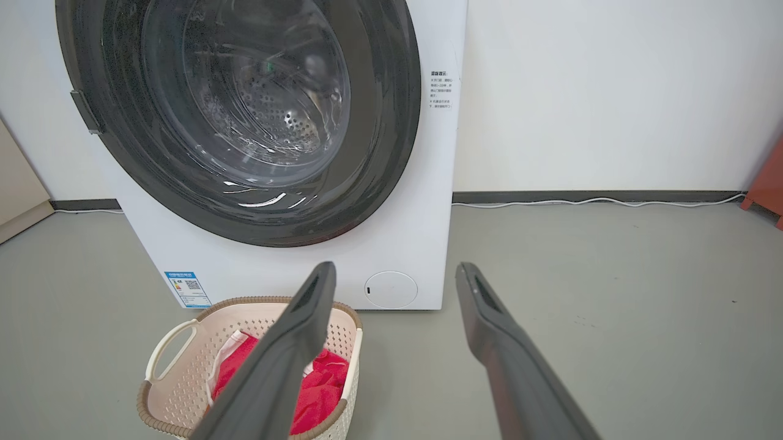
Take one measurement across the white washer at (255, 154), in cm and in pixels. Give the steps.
Actual size ~ 54.4 cm
Edges: (95, 154), (454, 154)
Size in the image = 454 - 95 = 359 px
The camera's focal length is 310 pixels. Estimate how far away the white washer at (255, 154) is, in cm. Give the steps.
Distance = focal length * actual size / size in the image = 310 * 54.4 / 359 = 47.0 cm
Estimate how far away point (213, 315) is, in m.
0.495
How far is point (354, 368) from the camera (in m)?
0.370
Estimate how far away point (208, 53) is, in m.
0.406
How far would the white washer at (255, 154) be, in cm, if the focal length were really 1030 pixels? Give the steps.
Distance = focal length * actual size / size in the image = 1030 * 54.4 / 359 = 156.1 cm
